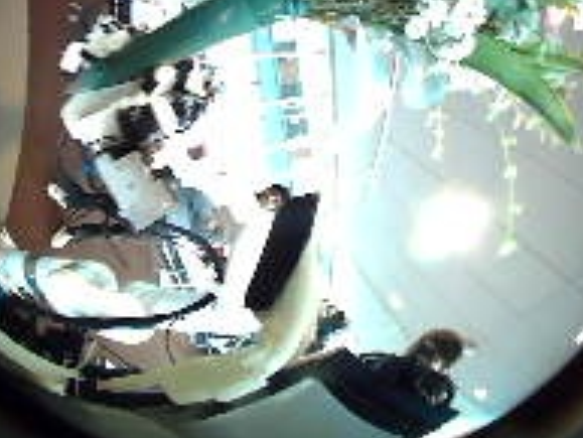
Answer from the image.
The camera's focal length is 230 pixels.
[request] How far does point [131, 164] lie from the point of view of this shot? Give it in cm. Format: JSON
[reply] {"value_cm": 16.7}
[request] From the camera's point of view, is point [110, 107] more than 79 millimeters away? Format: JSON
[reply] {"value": true}
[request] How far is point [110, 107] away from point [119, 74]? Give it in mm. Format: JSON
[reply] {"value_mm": 43}
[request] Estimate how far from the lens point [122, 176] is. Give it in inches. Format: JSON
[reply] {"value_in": 6.5}
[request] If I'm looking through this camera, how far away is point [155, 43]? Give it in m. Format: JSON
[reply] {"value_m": 0.106}
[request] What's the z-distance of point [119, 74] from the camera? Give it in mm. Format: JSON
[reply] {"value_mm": 125}
